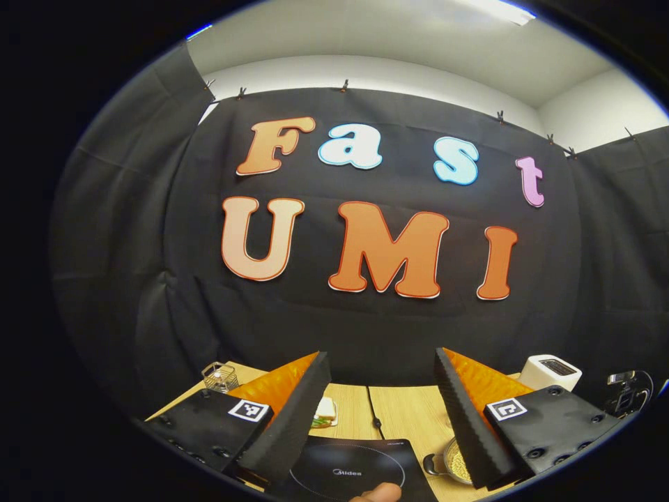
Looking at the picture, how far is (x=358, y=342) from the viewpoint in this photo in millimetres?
643

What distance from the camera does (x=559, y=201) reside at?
1.993 ft

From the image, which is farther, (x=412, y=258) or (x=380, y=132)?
(x=380, y=132)

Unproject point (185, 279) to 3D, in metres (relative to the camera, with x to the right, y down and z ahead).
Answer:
(-0.596, 0.119, 0.731)

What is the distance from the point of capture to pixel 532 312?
22.55 inches

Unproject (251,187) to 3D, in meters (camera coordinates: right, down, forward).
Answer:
(-0.308, -0.255, 0.744)

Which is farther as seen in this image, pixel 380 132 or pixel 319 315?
pixel 380 132

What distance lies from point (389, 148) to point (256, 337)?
2.990 ft

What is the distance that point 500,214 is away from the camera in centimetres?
63.8

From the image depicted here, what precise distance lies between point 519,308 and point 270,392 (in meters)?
0.874

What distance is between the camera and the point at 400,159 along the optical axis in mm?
719

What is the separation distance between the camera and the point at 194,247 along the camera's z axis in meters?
0.748

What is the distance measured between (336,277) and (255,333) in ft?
1.225

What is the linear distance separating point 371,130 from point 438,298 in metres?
0.757

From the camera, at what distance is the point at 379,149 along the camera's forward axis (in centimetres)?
73.7

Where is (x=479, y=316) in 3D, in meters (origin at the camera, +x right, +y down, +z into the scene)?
(0.473, 0.255, 0.599)

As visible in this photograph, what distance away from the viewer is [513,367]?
556 mm

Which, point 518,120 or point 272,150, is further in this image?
point 518,120

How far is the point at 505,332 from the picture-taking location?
0.580 metres

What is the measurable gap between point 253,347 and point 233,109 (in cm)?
127.9

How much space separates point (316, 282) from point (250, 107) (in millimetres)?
1045
